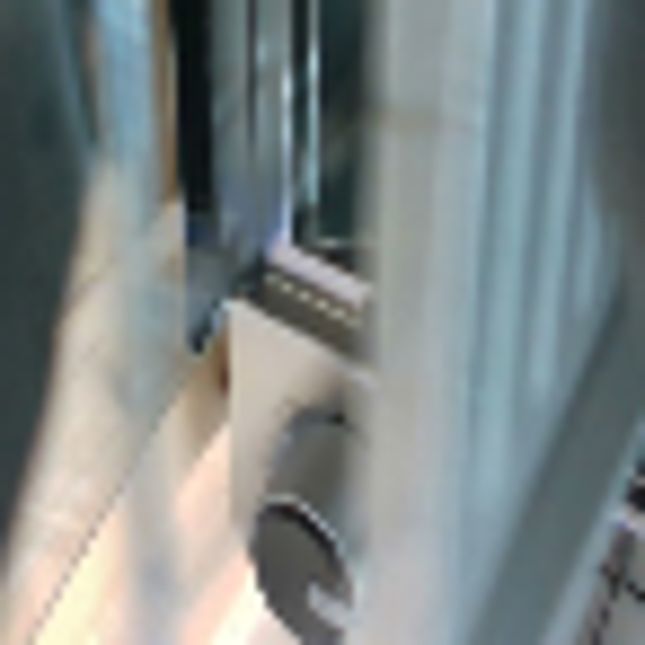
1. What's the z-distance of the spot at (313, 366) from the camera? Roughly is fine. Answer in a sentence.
In camera coordinates, the spot at (313, 366) has a depth of 10 inches.
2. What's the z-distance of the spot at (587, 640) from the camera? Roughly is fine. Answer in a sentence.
In camera coordinates, the spot at (587, 640) has a depth of 9 inches.
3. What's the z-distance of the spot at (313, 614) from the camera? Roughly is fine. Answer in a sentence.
In camera coordinates, the spot at (313, 614) has a depth of 10 inches.
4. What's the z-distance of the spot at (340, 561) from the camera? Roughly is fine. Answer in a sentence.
In camera coordinates, the spot at (340, 561) has a depth of 10 inches.
